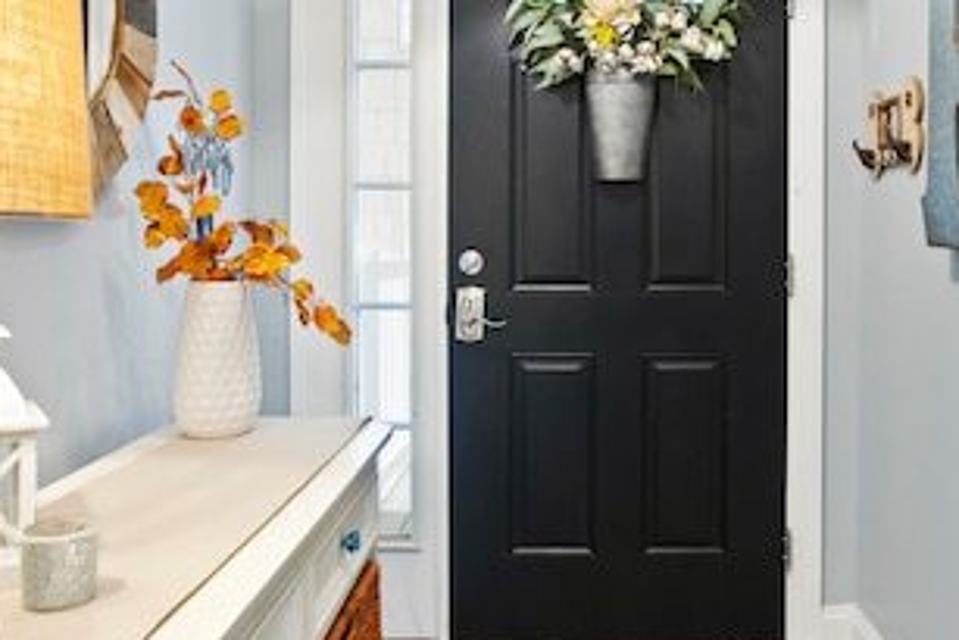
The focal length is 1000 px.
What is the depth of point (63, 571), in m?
1.074
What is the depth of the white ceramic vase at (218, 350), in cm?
186.8
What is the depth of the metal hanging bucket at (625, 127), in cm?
276.0
